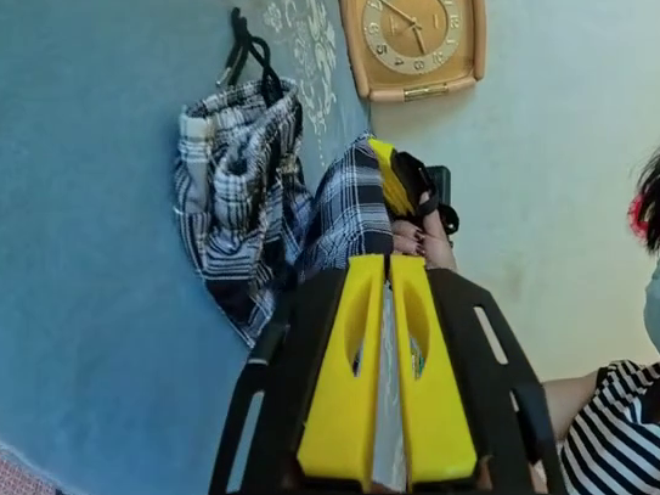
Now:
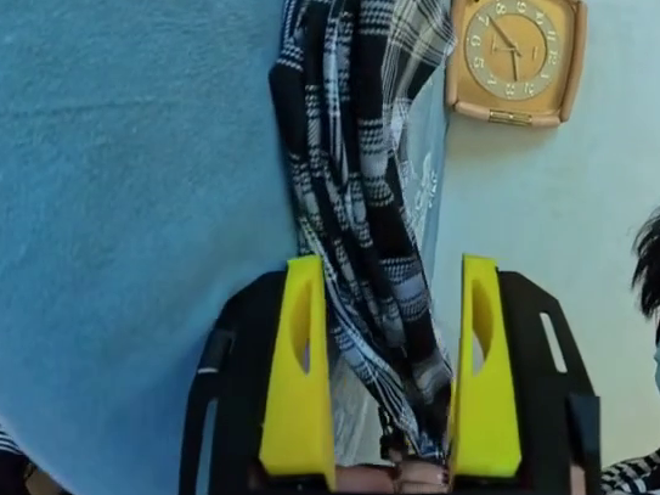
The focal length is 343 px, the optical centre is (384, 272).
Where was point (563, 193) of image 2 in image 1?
[496, 145]
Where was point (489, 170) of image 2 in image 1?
[420, 142]
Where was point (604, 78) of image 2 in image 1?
[512, 26]
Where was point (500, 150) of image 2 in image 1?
[425, 120]
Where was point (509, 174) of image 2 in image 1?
[440, 140]
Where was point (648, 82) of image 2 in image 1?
[557, 18]
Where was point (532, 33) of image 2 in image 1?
[429, 3]
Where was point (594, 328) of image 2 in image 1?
[558, 257]
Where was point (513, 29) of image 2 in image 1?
[408, 5]
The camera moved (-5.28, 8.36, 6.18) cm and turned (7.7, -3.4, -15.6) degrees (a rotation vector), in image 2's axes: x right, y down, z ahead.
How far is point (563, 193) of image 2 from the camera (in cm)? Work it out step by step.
In image 1: (496, 145)
Lens distortion: too large to triangulate
Estimated depth ≈ 86.9 cm
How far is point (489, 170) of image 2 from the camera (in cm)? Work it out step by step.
In image 1: (420, 142)
Lens distortion: small
Without the rotation = (420, 142) rotated by (-7.7, 3.4, 15.6) degrees = (465, 207)
Parallax in y = 207 - 170 = 37 px
Pixels from centre = 207 - 272 = -65 px
Depth = (focal length * move down - pixels from centre * move ahead) / parallax = (343 * 8.36 - (-65) * 6.18) / 37 = (2867.48 - (-401.7)) / 37 = 3269.18 / 37 = 88.4 cm
